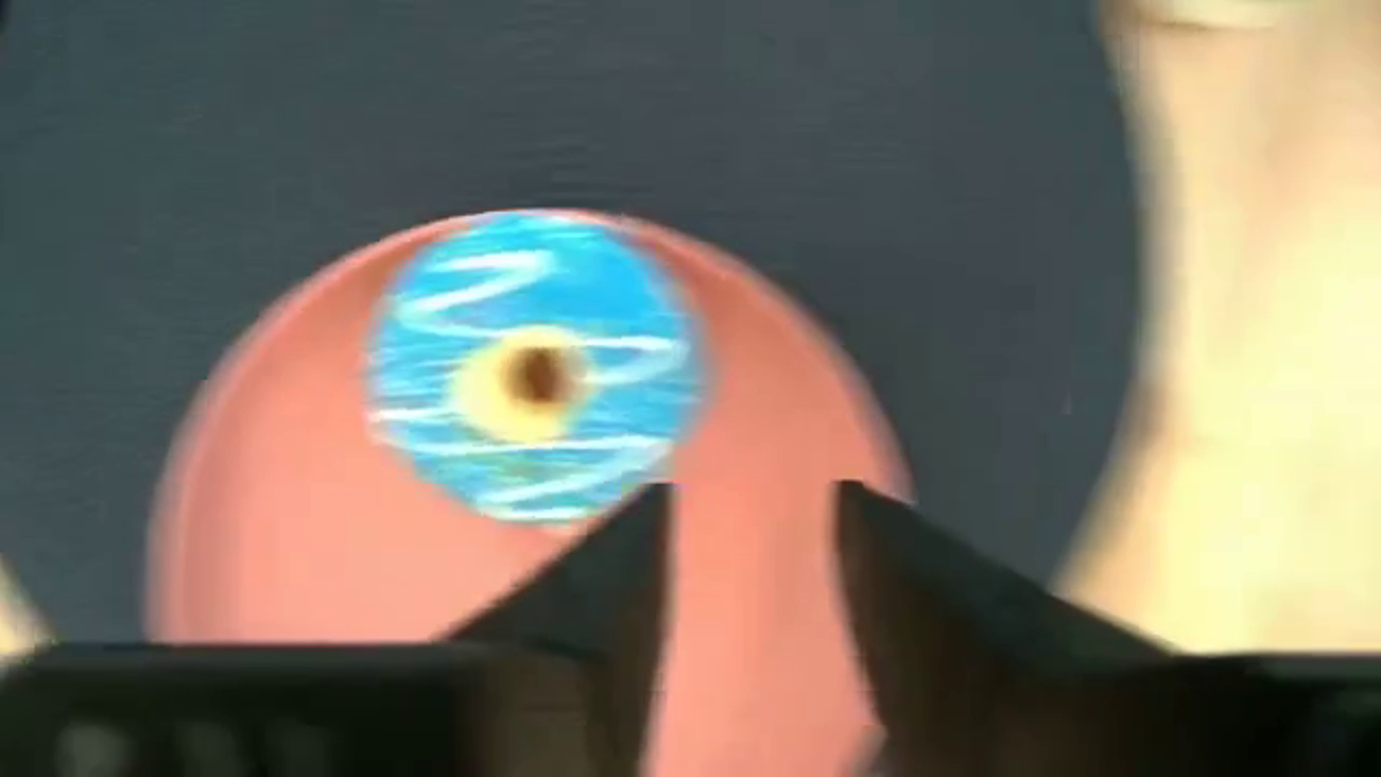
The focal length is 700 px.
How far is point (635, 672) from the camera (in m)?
0.07
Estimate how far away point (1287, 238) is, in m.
0.23
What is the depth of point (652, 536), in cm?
8.5
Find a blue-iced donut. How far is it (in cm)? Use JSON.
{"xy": [534, 348], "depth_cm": 17.3}
